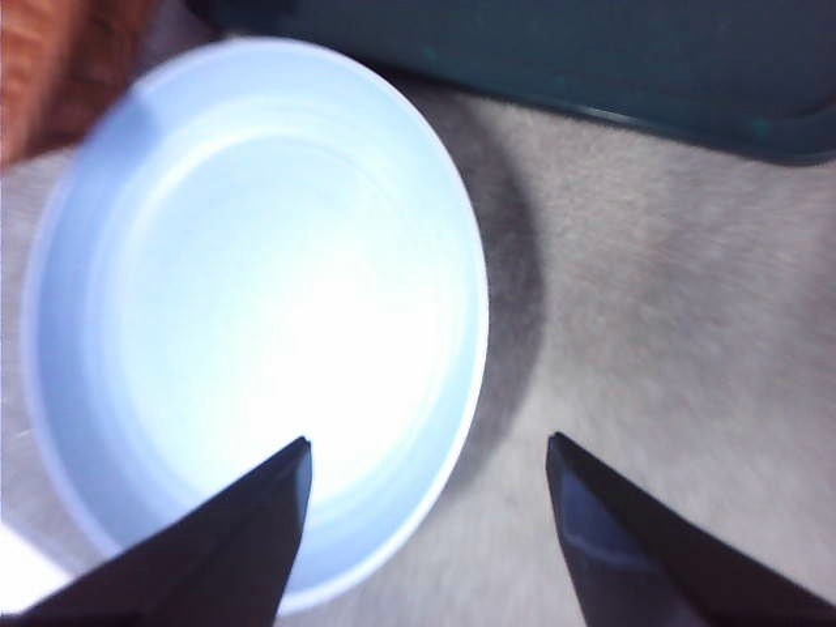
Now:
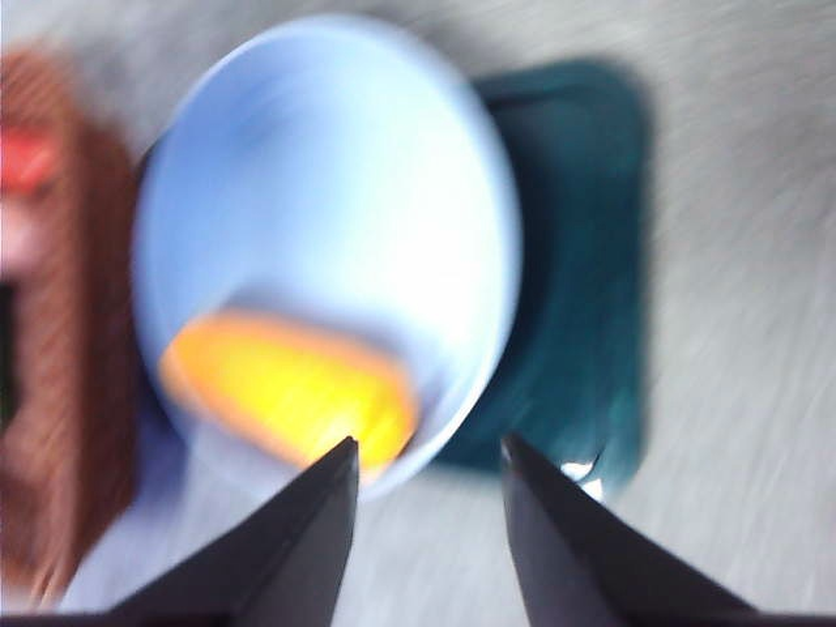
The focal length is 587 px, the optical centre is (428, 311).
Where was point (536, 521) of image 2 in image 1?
on the gripper
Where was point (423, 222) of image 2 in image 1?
out of view
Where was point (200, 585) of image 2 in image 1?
on the gripper
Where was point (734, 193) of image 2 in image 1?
out of view
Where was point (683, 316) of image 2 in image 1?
out of view
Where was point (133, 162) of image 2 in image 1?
out of view
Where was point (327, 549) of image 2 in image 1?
on the gripper
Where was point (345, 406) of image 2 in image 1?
out of view
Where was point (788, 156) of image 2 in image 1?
out of view
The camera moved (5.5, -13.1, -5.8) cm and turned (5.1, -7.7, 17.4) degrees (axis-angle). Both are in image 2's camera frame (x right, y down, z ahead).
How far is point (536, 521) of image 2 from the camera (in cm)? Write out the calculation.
In image 1: it moves with the camera, so can't triangulate
Estimated depth ≈ 9.3 cm
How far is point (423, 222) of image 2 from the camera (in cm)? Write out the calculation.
In image 1: out of view, so can't triangulate
Estimated depth ≈ 24.9 cm
